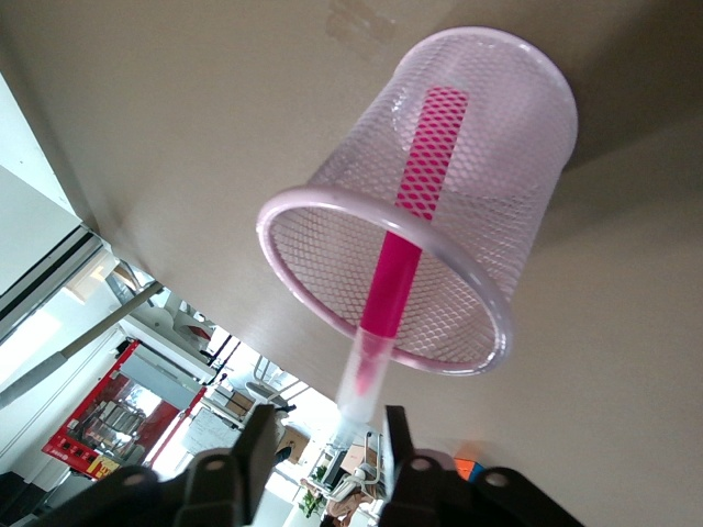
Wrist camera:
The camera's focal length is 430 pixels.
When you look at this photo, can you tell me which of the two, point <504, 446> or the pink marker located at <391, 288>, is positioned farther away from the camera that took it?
Point <504, 446> is the farther one.
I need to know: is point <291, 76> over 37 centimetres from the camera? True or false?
False.
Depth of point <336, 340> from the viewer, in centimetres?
I'd say 52.8 centimetres.
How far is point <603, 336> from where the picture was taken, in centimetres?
Approximately 25.4 centimetres.
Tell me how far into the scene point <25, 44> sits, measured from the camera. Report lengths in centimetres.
Approximately 32.6 centimetres.
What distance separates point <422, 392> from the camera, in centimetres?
It's roughly 52.5 centimetres from the lens.
